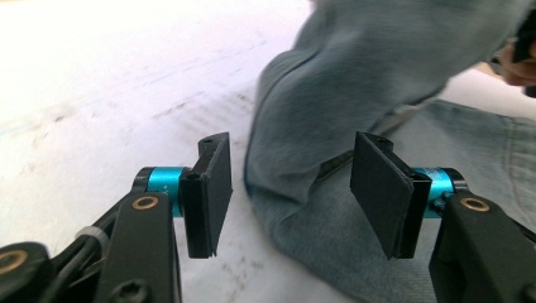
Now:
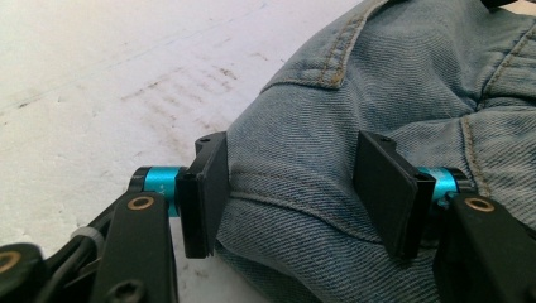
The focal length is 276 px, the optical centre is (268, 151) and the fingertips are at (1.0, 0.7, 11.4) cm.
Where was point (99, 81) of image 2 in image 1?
[128, 100]
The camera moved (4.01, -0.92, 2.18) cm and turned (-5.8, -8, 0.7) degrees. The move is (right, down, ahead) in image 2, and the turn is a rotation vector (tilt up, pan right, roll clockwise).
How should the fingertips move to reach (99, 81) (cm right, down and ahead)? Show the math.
Match in image 1: (128, 100)
Lens distortion: small
Corrected for the turn = (128, 100) rotated by (5.8, 8, -0.7) degrees = (170, 76)
Disparity in x = 170 - 99 = 71 px
Pixels from centre = 170 - 268 = -98 px
Depth = (focal length × move right - pixels from centre × move ahead) / disparity = (276 × 4.01 - (-98) × 2.18) / 71 = (1106.76 - (-213.64)) / 71 = 1320.4 / 71 = 18.6 cm
Right of the camera = (x - centre x) × depth / focal length = (99 - 268) × 18.6 / 276 = -11.4 cm
Down from the camera = (y - centre y) × depth / focal length = (81 - 151) × 18.6 / 276 = -4.7 cm
Offset = (right, down, depth) - fingertips = (-11.4, -4.7, 18.6) - (1.0, 0.7, 11.4) = (-12.4, -5.4, 7.2) cm
Between the fingers? no
